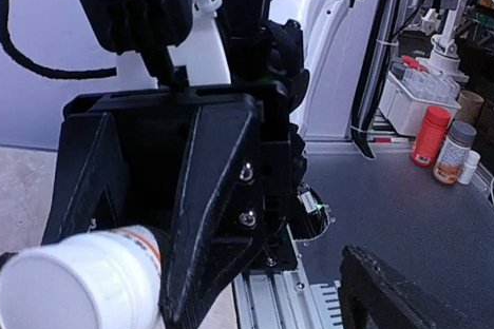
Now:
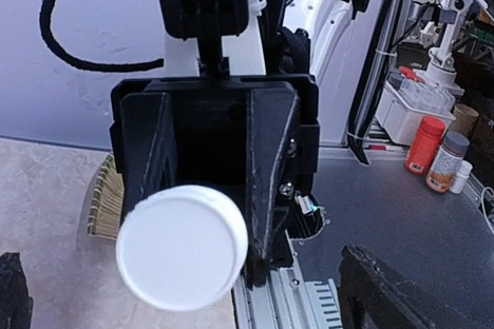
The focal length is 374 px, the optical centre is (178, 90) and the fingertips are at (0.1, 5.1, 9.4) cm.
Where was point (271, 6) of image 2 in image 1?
[252, 0]
